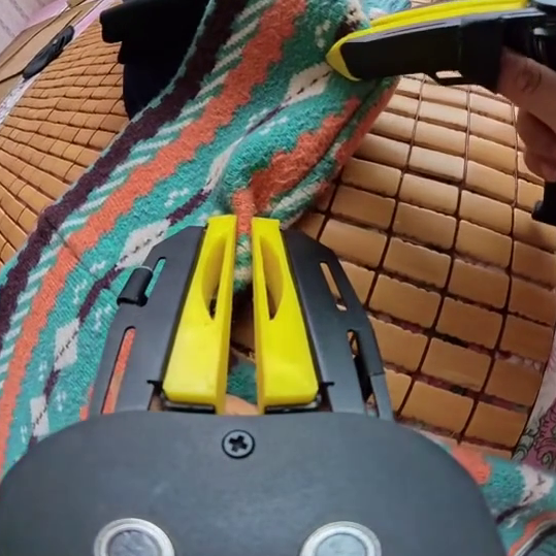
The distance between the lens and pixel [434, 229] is 17.6 centimeters.
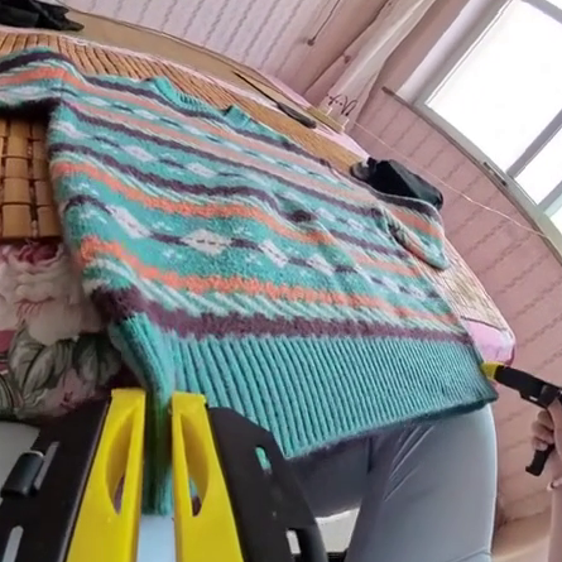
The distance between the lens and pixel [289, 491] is 7.8 centimeters.
